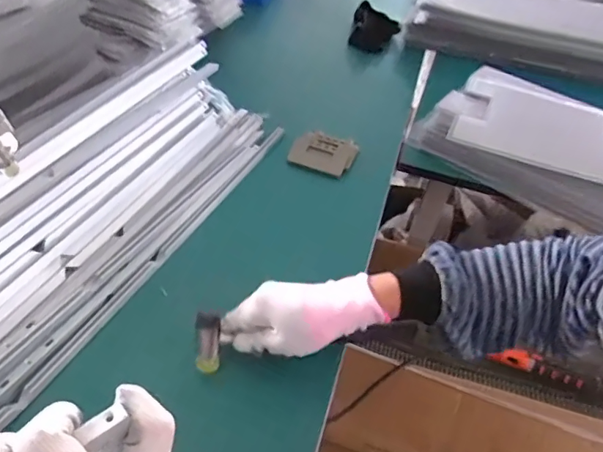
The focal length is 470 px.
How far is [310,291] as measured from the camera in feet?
1.416

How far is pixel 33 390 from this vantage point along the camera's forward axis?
16.68 inches

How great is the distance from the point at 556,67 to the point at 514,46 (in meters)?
0.100

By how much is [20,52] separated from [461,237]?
103.9cm

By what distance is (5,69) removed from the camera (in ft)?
2.143

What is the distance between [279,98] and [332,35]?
20.6 centimetres

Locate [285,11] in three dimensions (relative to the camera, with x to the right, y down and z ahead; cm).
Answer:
(-4.6, -56.6, 126.4)

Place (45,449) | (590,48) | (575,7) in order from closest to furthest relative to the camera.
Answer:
(45,449) < (590,48) < (575,7)

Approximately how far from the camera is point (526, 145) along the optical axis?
2.861 ft

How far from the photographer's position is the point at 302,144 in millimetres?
738

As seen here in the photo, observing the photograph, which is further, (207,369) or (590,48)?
(590,48)

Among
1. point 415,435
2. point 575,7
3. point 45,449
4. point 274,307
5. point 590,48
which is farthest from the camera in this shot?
point 575,7

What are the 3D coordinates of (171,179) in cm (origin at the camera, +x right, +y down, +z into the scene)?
(-18.7, -6.6, 66.3)

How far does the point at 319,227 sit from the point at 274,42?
657mm

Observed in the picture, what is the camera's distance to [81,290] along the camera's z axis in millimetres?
478

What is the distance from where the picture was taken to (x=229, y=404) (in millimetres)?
460

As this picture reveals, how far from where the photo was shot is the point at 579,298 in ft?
1.250

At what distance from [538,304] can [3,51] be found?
2.418 ft

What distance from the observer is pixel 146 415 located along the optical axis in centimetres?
22.1

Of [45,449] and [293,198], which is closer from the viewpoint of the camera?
[45,449]

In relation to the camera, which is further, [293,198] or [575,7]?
[575,7]

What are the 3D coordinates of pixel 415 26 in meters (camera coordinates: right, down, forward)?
(0.242, -0.427, 1.049)

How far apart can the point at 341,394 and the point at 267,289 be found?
368mm
